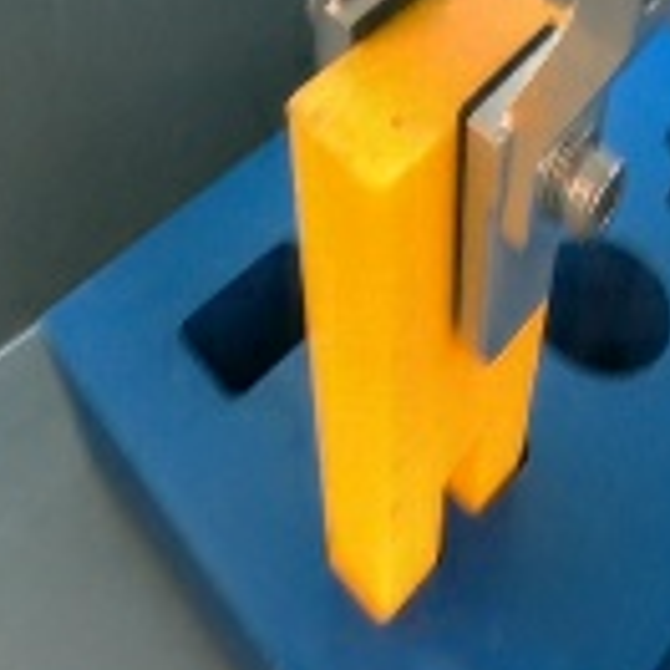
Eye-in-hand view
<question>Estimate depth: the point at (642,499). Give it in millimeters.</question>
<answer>195 mm</answer>
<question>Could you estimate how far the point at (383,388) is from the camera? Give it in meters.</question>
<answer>0.137 m</answer>
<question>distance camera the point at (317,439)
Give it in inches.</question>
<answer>8.3 in</answer>
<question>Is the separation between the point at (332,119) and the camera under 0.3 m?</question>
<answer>yes</answer>
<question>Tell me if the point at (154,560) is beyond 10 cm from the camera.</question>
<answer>yes</answer>
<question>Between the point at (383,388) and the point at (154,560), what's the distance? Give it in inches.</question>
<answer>5.4 in</answer>
